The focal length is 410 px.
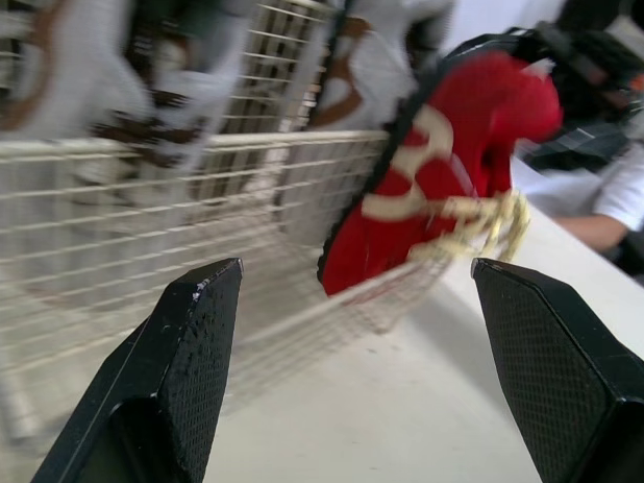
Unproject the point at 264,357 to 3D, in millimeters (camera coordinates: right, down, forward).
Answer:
(-35, 71, 254)

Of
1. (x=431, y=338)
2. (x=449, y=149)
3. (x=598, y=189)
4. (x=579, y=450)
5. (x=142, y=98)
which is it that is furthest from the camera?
(x=598, y=189)

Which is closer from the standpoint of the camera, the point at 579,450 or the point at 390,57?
the point at 579,450

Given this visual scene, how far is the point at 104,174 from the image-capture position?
13.9 cm

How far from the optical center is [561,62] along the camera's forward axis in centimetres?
23.0

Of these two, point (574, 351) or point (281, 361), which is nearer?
point (574, 351)

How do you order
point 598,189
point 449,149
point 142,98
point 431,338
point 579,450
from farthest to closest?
point 598,189, point 431,338, point 449,149, point 142,98, point 579,450

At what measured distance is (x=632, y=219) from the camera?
0.867m

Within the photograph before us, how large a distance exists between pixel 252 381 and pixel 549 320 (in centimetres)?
19.7

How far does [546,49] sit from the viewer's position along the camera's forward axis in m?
0.232

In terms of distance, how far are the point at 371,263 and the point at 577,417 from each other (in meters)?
0.178

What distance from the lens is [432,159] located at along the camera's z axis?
203 mm

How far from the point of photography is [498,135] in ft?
0.602

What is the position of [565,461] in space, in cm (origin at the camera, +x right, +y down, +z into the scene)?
(3.9, 3.5, 6.5)

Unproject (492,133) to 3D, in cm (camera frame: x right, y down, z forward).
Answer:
(7.6, -4.9, 18.3)

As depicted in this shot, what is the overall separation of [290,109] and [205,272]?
19.9cm

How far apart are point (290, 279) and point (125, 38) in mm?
217

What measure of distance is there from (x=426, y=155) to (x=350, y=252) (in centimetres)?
7.5

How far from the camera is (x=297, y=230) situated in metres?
0.270

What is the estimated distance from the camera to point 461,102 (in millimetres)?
192

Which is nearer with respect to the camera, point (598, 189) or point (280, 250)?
point (280, 250)

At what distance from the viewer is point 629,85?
0.695 feet

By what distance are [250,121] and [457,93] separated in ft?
0.424
